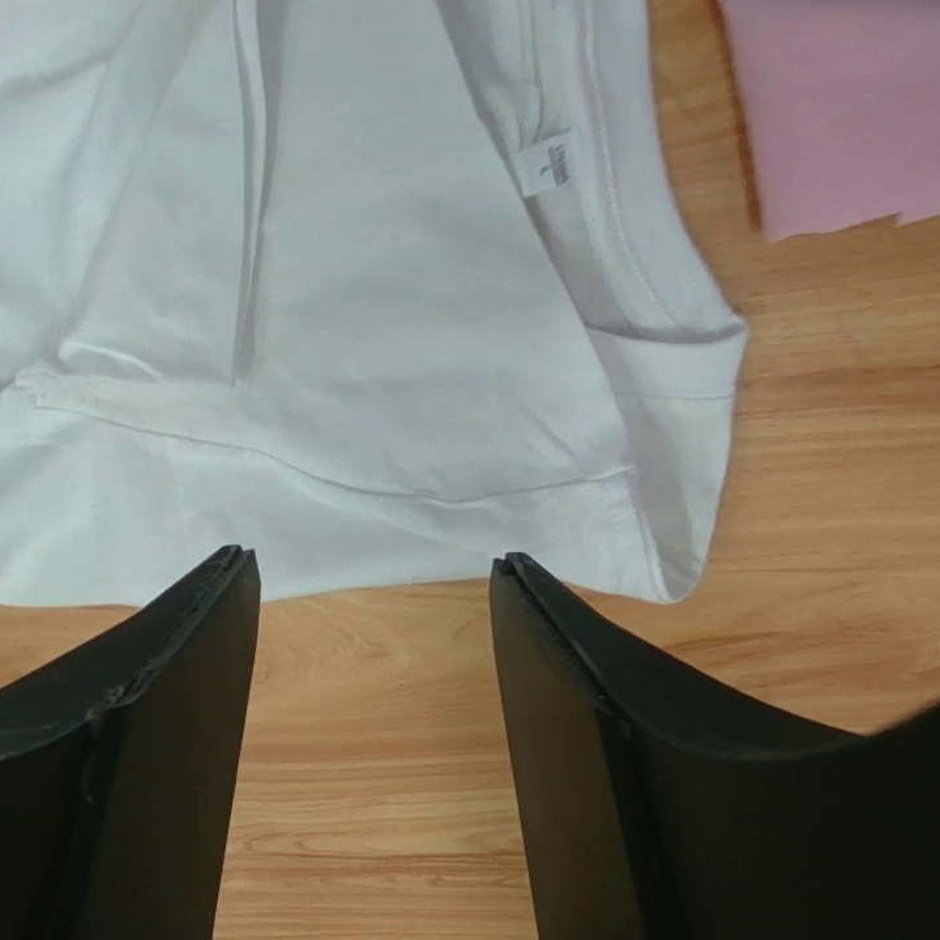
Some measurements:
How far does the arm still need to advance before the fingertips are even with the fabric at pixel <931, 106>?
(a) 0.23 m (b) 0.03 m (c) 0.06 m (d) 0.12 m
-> d
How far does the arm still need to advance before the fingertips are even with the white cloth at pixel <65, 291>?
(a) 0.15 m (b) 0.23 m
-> a
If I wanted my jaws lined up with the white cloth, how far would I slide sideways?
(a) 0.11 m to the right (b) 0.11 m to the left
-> b
